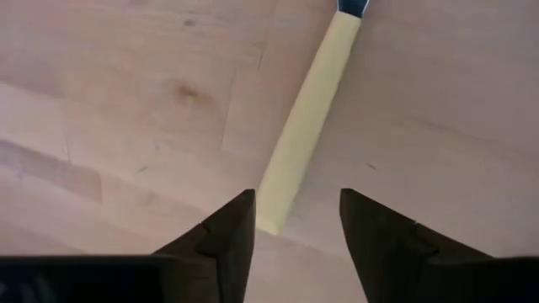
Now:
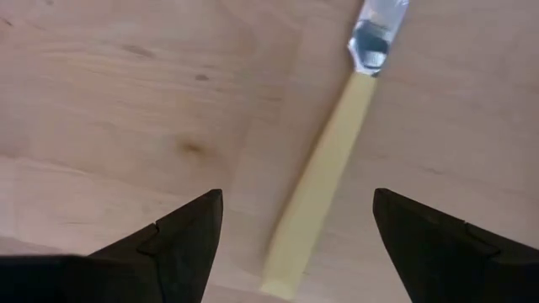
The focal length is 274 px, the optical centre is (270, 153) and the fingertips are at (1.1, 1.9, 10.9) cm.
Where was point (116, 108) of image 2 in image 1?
[122, 53]
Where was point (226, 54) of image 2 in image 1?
out of view
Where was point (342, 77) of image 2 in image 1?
[325, 17]
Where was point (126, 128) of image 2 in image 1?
[132, 72]
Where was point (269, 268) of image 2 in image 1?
[261, 204]
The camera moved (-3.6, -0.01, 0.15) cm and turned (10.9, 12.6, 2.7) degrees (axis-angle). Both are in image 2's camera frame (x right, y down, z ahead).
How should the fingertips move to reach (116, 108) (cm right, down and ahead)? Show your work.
Match in image 1: (122, 53)
Lens distortion: small
Corrected for the turn = (122, 53) rotated by (-10.9, -12.6, -2.7) degrees = (39, 107)
Disparity in x = 39 - 116 = -77 px
Pixels from centre = 39 - 270 = -231 px
Depth = (focal length * move right - pixels from centre * move ahead) / disparity = (274 * (-3.6) - (-231) * 0.15) / (-77) = (-986.4 - (-34.65)) / (-77) = -951.75 / (-77) = 12.4 cm
Right of the camera = (x - centre x) * depth / focal length = (116 - 270) * 12.4 / 274 = -7.0 cm
Down from the camera = (y - centre y) * depth / focal length = (108 - 153) * 12.4 / 274 = -2.0 cm
From the fingertips = (right, down, depth) - fingertips = (-7.0, -2.0, 12.4) - (1.1, 1.9, 10.9) = (-8.1, -3.9, 1.5) cm
Between the fingers? no
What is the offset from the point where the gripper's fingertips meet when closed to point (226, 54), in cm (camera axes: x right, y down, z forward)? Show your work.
Match in image 1: out of view, so can't triangulate
Depth by eye ~ 11.6 cm
Right of the camera = (x - centre x) * depth / focal length = (226 - 270) * 11.6 / 274 = -1.9 cm
Down from the camera = (y - centre y) * depth / focal length = (54 - 153) * 11.6 / 274 = -4.2 cm
From the fingertips = (right, down, depth) - fingertips = (-1.9, -4.2, 11.6) - (1.1, 1.9, 10.9) = (-3.0, -6.1, 0.7) cm
Between the fingers? no
